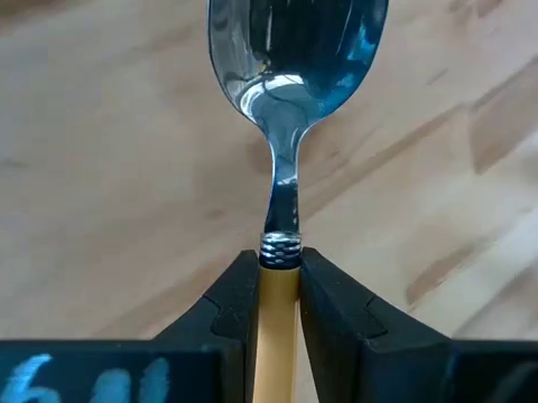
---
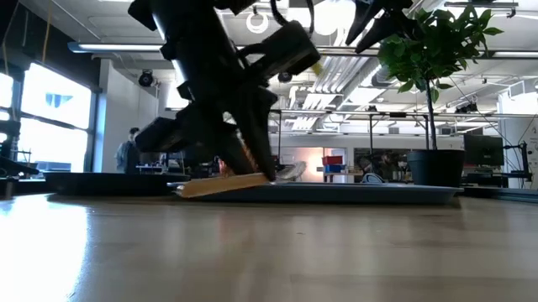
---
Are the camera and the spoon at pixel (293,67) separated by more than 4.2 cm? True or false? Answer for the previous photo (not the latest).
True.
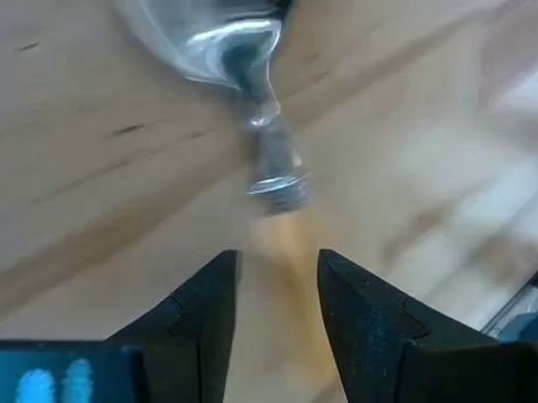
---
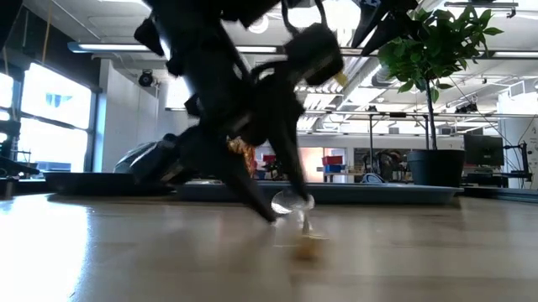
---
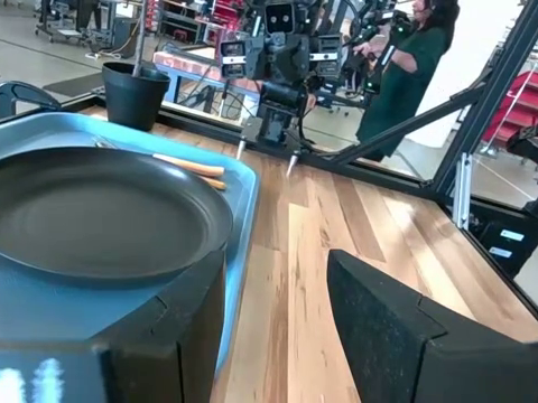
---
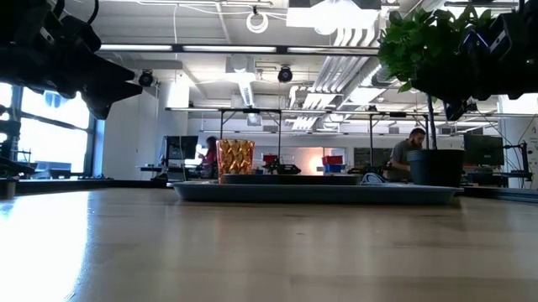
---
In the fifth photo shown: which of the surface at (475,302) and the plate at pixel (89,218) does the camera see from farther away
The surface at (475,302).
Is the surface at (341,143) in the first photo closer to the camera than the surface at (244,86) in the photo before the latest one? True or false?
True.
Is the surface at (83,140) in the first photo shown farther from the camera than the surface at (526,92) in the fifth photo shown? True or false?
False.
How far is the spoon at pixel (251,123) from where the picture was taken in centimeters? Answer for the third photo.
Approximately 10.0 cm.
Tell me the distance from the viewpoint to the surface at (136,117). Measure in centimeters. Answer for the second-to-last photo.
Approximately 63.3 cm.
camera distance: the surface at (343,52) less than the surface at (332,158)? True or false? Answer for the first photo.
True.
